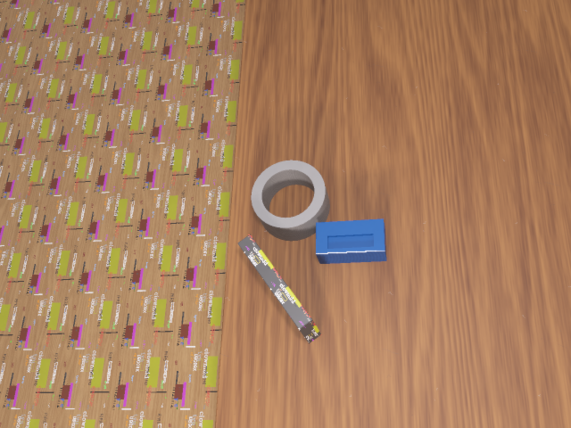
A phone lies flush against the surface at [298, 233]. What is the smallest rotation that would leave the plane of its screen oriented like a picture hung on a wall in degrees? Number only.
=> 0
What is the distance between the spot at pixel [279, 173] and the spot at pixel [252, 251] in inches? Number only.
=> 5.4
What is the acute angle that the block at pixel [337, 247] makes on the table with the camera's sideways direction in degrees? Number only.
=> 2
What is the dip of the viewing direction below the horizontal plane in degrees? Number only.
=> 63
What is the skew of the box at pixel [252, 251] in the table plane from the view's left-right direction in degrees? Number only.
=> 56
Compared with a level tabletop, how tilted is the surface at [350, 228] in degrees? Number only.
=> 0
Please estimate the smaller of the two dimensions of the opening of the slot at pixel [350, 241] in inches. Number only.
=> 0.7
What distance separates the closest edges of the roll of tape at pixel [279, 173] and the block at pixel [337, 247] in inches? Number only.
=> 0.2
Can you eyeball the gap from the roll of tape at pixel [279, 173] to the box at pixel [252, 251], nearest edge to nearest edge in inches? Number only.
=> 1.2
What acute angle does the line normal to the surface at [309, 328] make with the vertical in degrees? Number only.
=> 89
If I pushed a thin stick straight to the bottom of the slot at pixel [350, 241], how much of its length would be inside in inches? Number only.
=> 0.2
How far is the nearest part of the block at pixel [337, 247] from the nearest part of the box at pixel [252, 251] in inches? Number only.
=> 2.2
